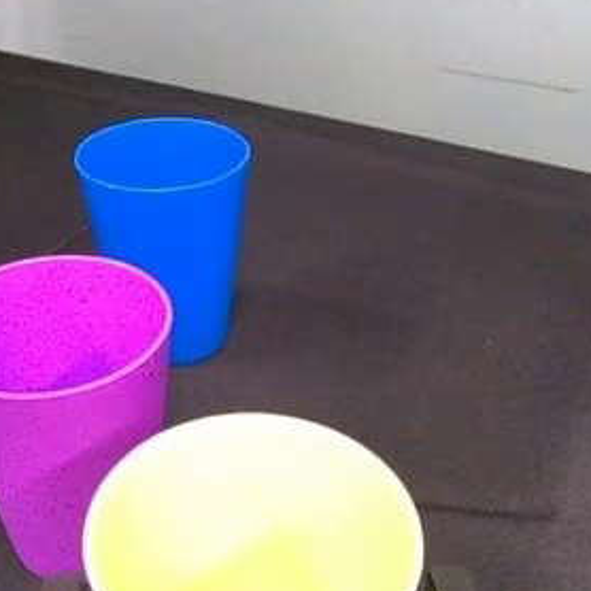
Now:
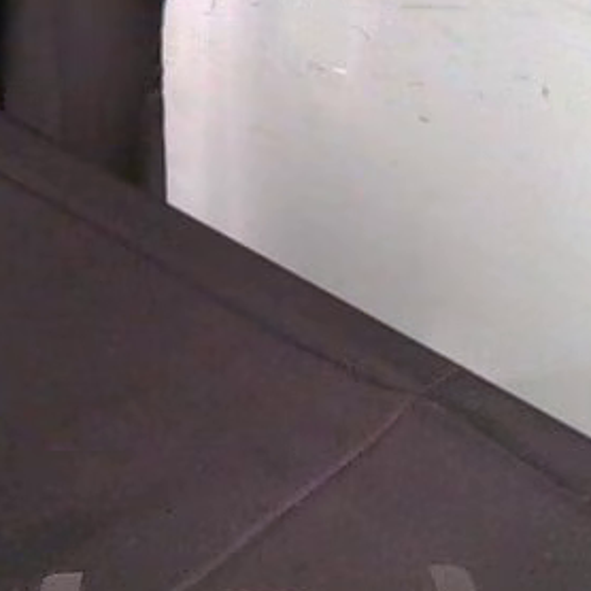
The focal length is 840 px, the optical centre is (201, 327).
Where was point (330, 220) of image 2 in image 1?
hidden
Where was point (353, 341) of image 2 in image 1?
[179, 101]
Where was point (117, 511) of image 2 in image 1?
[17, 203]
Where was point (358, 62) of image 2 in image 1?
out of view
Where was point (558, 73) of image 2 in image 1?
out of view
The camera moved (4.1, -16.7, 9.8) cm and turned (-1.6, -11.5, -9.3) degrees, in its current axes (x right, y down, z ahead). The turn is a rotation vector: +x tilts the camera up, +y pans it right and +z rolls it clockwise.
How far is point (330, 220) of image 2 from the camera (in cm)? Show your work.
Same point in image 1: hidden, so can't triangulate
Depth ≈ 84.5 cm
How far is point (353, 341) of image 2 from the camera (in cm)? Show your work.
Same point in image 1: (179, 101)
Lens distortion: small
Without the rotation = (179, 101) rotated by (1.6, 11.5, 9.3) degrees = (389, 84)
Shift in y = 84 - 341 = -257 px
Pixels from centre = 84 - 327 = -243 px
Depth = (focal length × move down - pixels from centre × move ahead) / shift = (840 × (-16.7) - (-243) × 9.8) / (-257) = (-14028 - (-2381.4)) / (-257) = -11646.6 / (-257) = 45.3 cm
